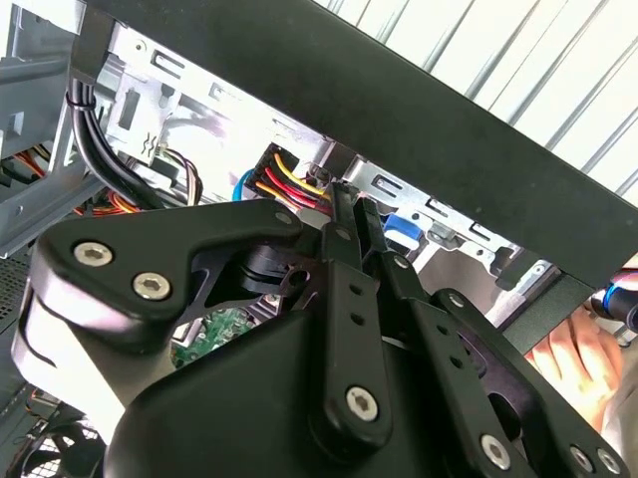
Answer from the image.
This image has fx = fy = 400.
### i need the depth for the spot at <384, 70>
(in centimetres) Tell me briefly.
Somewhere near 13.1 cm.

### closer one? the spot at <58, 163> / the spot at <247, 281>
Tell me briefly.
The spot at <247, 281>, it seems.

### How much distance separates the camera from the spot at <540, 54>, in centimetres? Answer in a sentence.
It's roughly 28.4 cm from the lens.

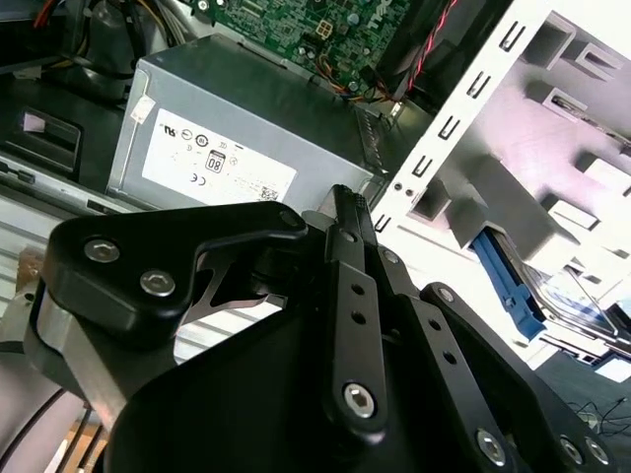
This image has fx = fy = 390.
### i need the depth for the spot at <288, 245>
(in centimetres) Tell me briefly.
Somewhere near 11.3 cm.

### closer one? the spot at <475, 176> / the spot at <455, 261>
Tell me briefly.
The spot at <475, 176>, it seems.

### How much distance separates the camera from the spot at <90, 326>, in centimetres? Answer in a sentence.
It's roughly 7.2 cm from the lens.

